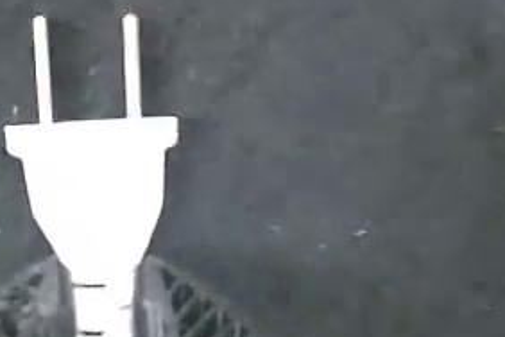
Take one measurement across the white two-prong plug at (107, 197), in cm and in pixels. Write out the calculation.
Actual size ≈ 2.1 cm
Endpoints: (25, 181), (162, 208)
Size in the image = sqrt((162 - 25)^2 + (208 - 181)^2) = 140 px
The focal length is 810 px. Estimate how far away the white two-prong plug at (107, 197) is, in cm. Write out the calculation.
Distance from the camera = focal length * actual size / size in the image = 810 * 2.1 / 140 = 12.2 cm
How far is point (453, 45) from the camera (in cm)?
12.9
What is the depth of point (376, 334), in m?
0.135
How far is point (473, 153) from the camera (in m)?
0.132
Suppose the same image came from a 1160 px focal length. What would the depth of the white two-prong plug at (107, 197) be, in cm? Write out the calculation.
Distance from the camera = focal length * actual size / size in the image = 1160 * 2.1 / 140 = 17.4 cm
